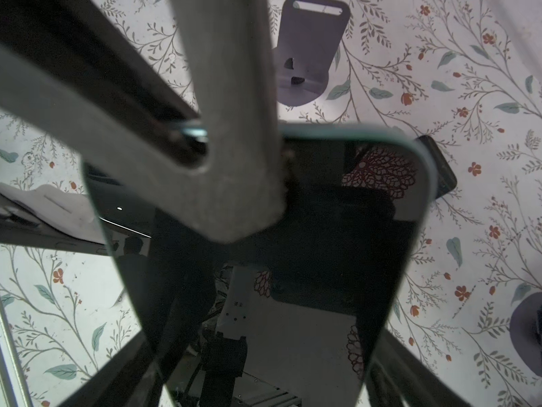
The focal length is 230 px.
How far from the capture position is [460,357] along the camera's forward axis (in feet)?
0.870

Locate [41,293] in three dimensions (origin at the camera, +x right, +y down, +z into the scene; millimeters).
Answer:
(-257, 94, 249)

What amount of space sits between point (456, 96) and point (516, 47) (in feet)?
0.379

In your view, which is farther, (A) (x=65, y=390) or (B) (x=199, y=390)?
(A) (x=65, y=390)

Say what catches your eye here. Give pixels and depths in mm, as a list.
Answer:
- empty grey phone stand (308, 53): 224 mm

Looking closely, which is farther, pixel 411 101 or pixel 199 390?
pixel 411 101

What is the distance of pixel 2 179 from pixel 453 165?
547mm

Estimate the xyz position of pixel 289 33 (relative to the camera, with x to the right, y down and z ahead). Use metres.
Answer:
(0.017, -0.147, 0.207)

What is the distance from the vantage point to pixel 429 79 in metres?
0.300

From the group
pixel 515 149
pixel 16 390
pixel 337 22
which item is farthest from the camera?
pixel 515 149

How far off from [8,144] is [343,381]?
40.8 cm

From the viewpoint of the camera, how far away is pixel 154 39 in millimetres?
288

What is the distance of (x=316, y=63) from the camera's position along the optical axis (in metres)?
0.234

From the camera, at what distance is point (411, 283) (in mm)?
271

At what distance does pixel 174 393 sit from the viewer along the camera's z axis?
0.297 ft

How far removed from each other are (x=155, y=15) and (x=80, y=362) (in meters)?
0.401

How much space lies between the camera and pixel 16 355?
0.791 ft

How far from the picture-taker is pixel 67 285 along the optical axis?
9.87 inches
